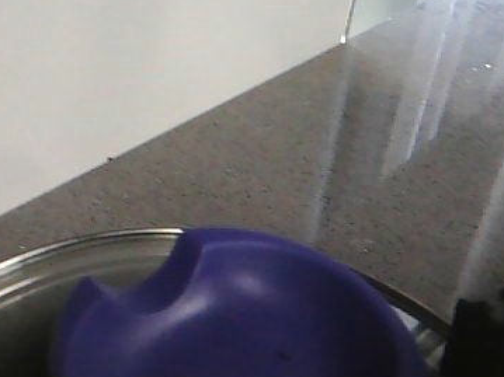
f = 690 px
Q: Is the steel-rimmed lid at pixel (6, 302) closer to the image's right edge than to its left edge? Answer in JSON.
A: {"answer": "no"}
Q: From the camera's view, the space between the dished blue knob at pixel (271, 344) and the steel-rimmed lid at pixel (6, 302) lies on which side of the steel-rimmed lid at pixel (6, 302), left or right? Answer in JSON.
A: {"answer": "right"}
